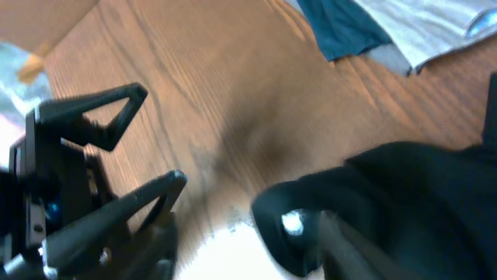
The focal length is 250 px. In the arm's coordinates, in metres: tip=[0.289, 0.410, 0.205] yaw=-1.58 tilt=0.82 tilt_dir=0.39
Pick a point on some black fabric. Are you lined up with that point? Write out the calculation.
Black fabric: at (411, 191)
Spot straight below the gripper: (319, 223)
Offset right in the image: about 0.094 m
Offset up in the image: about 0.031 m
Image right, in the arm's axes = (cos(yaw), sin(yaw)) = (cos(-1.58), sin(-1.58)) = (-0.009, -1.000)
Image up, in the arm's axes = (-sin(yaw), cos(yaw)) = (1.000, -0.009)
Move = offset right * image right + offset up * image up = 0.094 * (-0.009, -1.000) + 0.031 * (1.000, -0.009) = (0.030, -0.094) m
New position = tip + move = (0.289, 0.410) + (0.030, -0.094) = (0.319, 0.316) m
Distance to move = sqrt(0.030^2 + (-0.094)^2) = 0.099 m
Lined up (within 0.02 m)? 0.099 >= 0.02, so no
